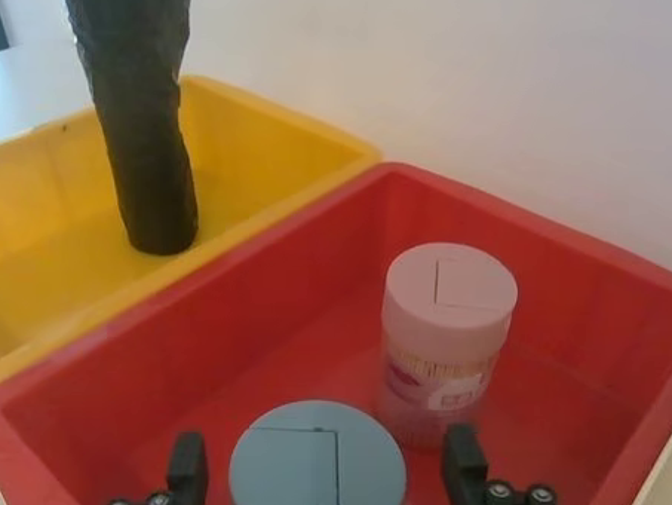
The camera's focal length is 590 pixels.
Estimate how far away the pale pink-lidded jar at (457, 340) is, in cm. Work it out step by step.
True span ≈ 4.6 cm
Endpoints: (381, 340), (505, 340)
Span in pixels = 505 - 381 = 124 px
Depth = focal length * true span / span in pixels = 590 * 4.6 / 124 = 21.9 cm
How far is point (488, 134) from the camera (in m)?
0.342
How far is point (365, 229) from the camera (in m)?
0.324
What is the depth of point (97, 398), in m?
0.232
